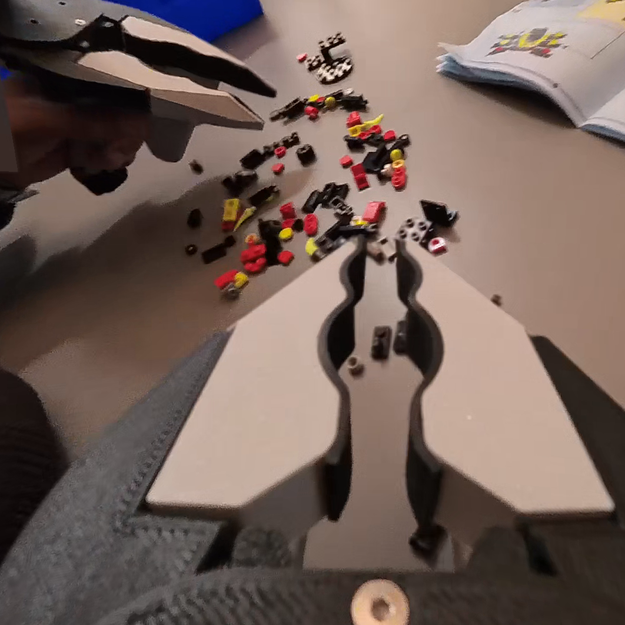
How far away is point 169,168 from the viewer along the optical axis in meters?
0.416

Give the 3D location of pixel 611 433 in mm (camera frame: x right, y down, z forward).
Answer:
(47, 19, 69)

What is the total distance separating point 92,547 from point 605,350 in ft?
0.605

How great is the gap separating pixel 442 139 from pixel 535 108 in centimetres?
5.9

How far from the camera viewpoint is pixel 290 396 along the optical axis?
0.083m

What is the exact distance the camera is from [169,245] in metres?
0.351

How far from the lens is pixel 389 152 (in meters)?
0.293

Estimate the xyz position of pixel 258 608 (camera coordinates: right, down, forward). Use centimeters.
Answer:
(-0.5, 3.1, 5.3)

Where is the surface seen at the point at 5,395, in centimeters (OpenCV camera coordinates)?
(-16.3, 4.3, 29.3)

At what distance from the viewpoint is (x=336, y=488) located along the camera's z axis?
76 mm

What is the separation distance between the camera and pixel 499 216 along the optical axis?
0.237m

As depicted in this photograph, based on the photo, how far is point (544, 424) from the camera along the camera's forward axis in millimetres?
72

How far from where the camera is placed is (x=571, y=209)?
219 millimetres

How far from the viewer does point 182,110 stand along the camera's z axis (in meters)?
0.286
